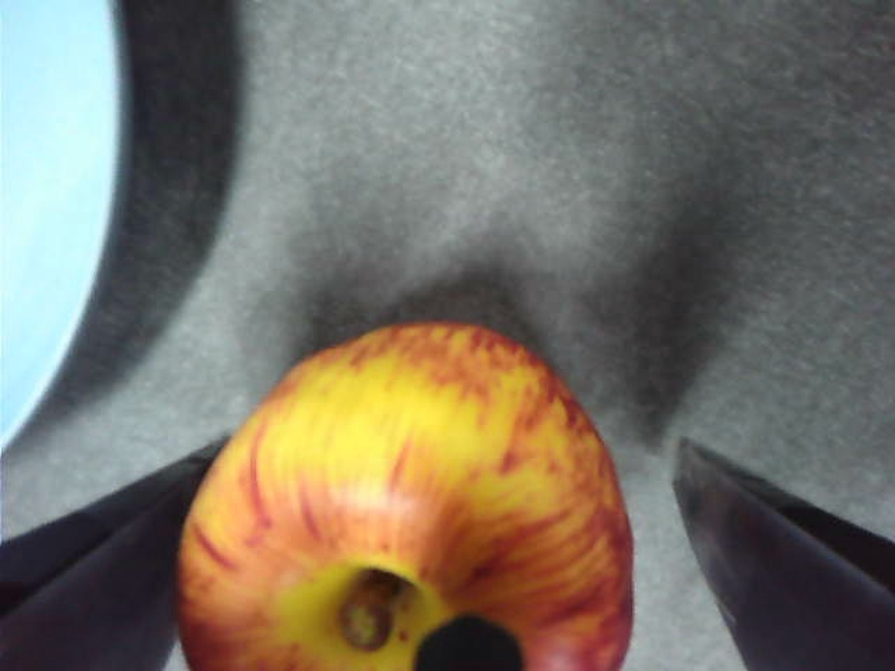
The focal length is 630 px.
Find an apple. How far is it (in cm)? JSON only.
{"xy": [421, 481], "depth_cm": 7.7}
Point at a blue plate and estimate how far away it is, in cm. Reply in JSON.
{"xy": [63, 101], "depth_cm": 12.4}
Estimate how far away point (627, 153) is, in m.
0.131
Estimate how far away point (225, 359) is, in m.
0.141
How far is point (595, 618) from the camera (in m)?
0.082
